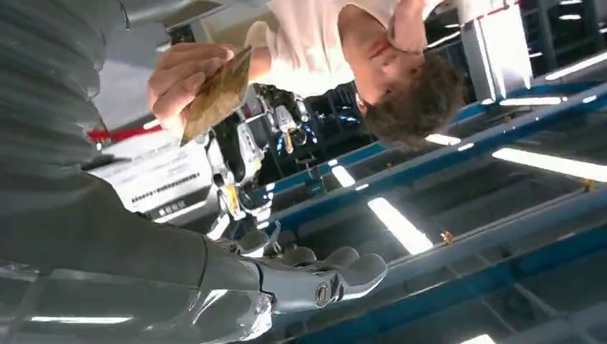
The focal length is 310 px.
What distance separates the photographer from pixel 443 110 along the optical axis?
613 mm

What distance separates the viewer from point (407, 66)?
2.082 feet

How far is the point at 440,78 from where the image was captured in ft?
2.019
